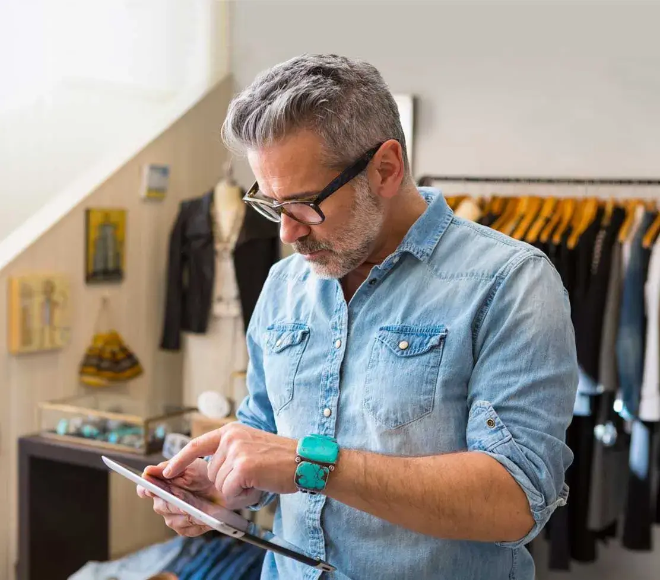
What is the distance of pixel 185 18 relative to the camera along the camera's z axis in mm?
4711

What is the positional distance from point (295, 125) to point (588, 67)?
2822 mm

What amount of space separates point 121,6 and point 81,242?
146 cm

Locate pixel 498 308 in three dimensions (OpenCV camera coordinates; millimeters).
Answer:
(253, 28, 1315)

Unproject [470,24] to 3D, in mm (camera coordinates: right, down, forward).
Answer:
(658, -1249, 4121)

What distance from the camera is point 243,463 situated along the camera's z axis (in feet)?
3.95

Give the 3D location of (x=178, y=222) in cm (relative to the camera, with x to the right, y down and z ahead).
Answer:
(-72, -32, 417)

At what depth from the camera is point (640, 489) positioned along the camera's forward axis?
3383mm

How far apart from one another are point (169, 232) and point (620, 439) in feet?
7.53

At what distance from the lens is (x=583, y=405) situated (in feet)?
11.1

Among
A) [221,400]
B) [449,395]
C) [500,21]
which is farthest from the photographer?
[500,21]

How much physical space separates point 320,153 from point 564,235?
2.33 meters

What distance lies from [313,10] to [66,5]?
4.06ft

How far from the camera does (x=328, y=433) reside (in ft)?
4.77

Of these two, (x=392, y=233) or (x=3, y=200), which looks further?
(x=3, y=200)

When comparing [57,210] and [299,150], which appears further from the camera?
[57,210]

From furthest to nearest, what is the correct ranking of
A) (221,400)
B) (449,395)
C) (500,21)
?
(500,21) > (221,400) > (449,395)

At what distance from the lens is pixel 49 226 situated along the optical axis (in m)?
3.68

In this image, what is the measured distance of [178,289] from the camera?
13.6 ft

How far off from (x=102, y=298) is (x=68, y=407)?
76cm

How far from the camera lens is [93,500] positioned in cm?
359

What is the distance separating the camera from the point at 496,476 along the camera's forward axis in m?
1.23

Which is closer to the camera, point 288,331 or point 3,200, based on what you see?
point 288,331
